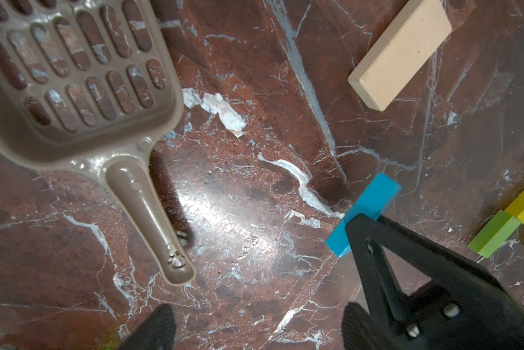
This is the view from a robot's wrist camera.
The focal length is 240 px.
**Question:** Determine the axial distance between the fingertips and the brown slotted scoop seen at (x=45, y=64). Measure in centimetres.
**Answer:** around 6.4 centimetres

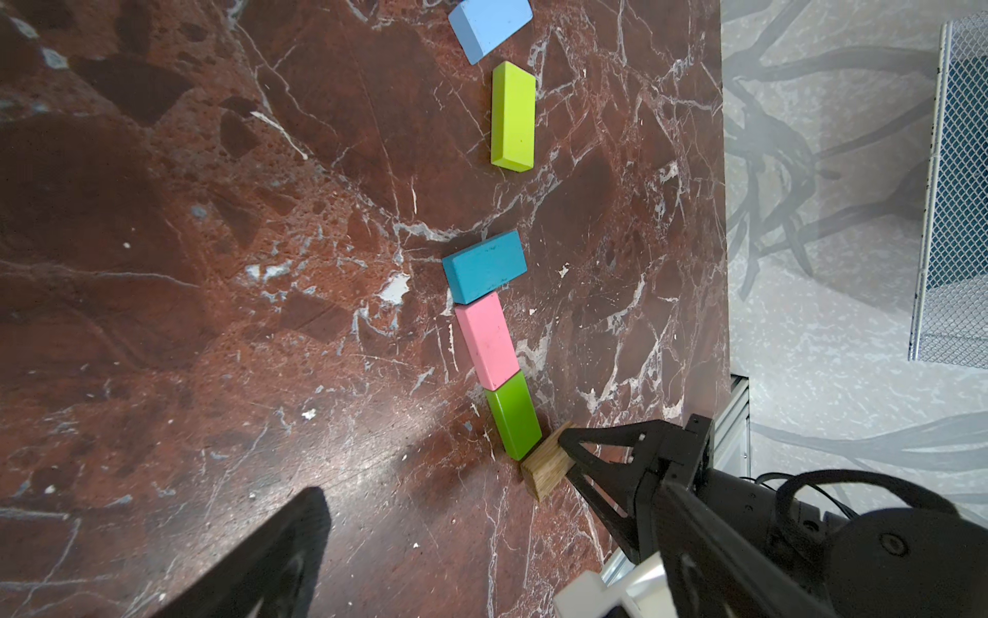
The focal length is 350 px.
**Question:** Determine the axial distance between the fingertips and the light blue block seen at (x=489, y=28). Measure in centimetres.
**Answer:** around 21.3 centimetres

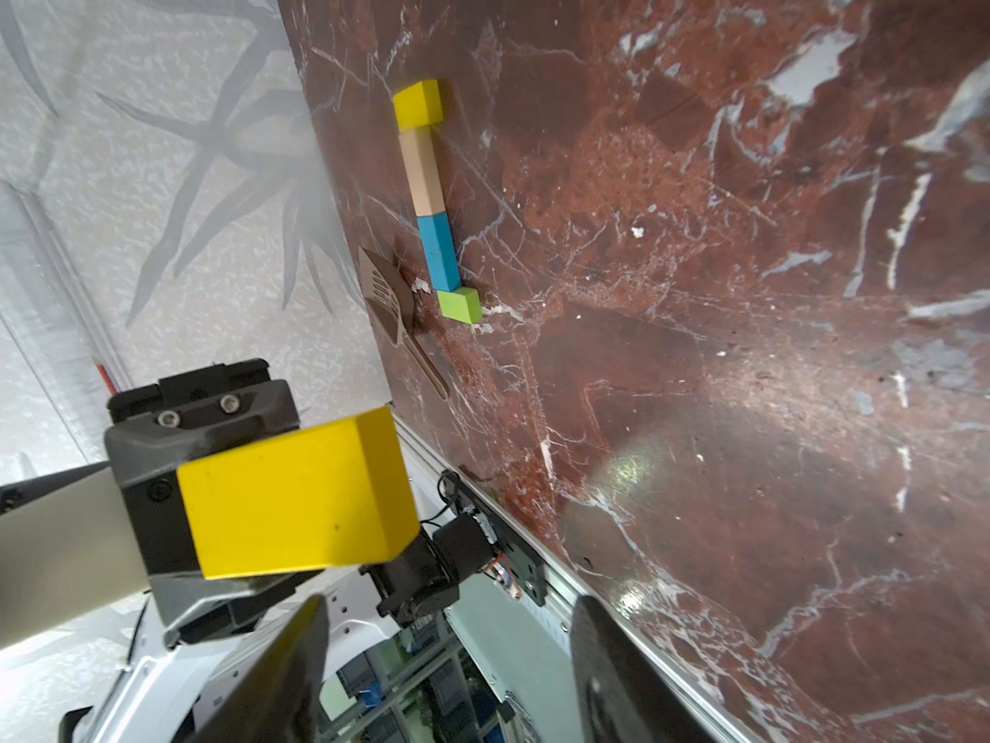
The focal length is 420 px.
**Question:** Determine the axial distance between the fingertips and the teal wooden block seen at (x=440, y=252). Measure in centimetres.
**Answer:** around 29.3 centimetres

